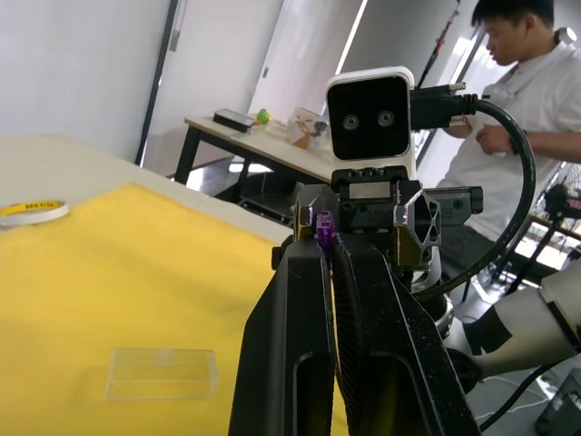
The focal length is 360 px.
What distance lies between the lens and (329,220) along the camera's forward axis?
104mm

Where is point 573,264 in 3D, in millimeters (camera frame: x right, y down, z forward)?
(257, 49, 315)

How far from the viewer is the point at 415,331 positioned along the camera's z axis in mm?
64

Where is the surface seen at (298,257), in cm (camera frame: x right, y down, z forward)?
(0.2, 1.0, 7.7)

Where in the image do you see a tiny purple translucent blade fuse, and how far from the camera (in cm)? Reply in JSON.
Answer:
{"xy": [325, 228], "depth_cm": 9.9}

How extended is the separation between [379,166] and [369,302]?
0.438 ft

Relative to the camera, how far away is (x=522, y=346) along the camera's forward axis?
309 mm

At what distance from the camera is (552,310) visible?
11.99 inches

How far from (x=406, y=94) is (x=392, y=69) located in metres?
0.014

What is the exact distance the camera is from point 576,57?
942 mm

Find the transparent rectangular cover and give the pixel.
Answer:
[162,372]

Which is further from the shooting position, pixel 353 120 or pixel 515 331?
pixel 515 331

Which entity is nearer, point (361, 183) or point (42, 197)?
point (361, 183)

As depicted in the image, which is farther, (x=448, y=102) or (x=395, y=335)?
(x=448, y=102)

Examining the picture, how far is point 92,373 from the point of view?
0.296 meters

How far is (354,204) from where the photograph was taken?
18.5cm

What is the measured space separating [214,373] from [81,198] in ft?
1.325

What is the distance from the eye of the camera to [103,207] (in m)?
0.562

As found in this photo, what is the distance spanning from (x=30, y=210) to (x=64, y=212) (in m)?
0.039
